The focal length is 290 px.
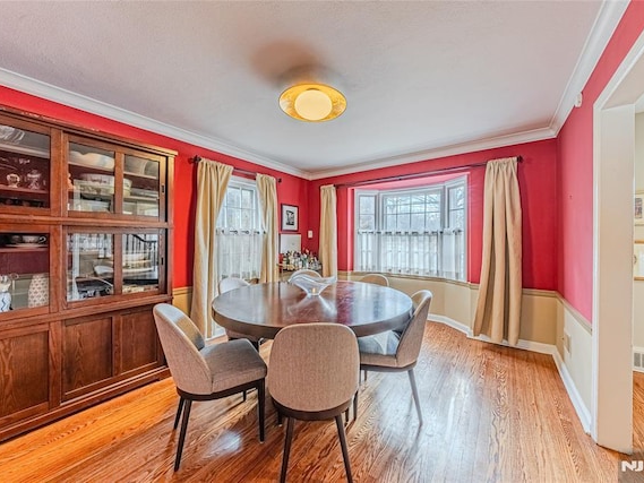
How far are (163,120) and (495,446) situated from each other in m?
3.70

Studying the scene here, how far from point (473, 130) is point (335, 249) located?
8.12ft

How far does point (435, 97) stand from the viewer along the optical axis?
2288mm

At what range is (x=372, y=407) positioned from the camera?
209 cm

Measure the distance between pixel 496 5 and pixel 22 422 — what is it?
11.7 feet

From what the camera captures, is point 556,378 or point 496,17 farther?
point 556,378

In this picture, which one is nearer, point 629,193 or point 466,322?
point 629,193

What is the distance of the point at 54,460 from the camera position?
163 centimetres

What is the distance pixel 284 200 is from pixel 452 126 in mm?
2574

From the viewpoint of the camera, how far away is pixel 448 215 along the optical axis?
3946mm

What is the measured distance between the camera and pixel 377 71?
6.36ft

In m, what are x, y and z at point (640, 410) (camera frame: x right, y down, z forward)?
(2.27, 1.20, 1.99)

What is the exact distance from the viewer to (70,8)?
1.45 m

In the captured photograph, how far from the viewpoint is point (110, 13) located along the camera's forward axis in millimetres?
1473

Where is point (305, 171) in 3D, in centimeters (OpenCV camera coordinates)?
(-27, -116, 475)

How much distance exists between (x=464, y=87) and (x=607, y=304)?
5.62 ft

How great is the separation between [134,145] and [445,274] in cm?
384

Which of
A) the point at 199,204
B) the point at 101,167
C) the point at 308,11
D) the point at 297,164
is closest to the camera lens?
the point at 308,11

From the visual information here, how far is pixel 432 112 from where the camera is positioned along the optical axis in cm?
256

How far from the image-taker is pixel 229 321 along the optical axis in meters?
1.57

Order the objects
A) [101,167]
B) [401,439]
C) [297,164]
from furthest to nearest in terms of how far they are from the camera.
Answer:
[297,164] → [101,167] → [401,439]

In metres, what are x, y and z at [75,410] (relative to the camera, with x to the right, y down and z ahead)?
(-1.72, 1.18, 2.04)

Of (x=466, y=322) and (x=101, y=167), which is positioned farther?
(x=466, y=322)
